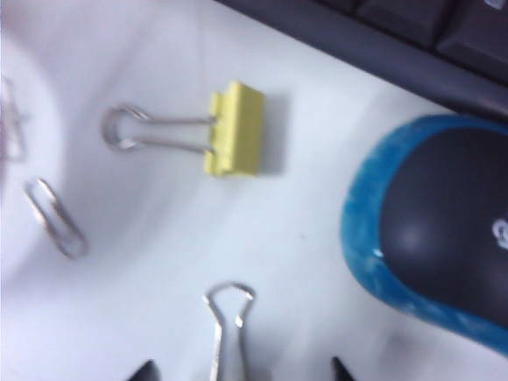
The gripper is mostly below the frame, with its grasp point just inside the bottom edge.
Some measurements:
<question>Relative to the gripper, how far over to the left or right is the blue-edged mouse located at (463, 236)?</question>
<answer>right: 4.8 centimeters</answer>
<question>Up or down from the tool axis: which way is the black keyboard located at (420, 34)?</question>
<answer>up</answer>
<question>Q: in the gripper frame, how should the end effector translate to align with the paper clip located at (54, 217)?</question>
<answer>left: 6.3 centimeters, up: 1.5 centimeters</answer>
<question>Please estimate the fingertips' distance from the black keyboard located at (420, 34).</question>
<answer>9.6 centimeters</answer>
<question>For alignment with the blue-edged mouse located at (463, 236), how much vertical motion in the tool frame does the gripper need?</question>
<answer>up: 3.0 centimeters</answer>
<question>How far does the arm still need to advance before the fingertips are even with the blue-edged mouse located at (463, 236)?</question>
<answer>1.2 centimeters</answer>
